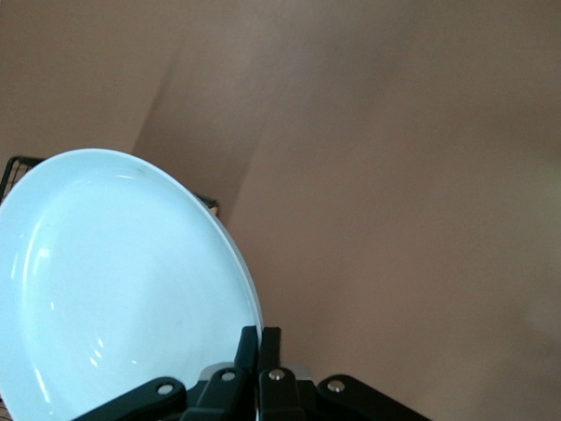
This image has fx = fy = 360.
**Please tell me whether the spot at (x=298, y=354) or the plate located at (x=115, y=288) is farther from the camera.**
The spot at (x=298, y=354).

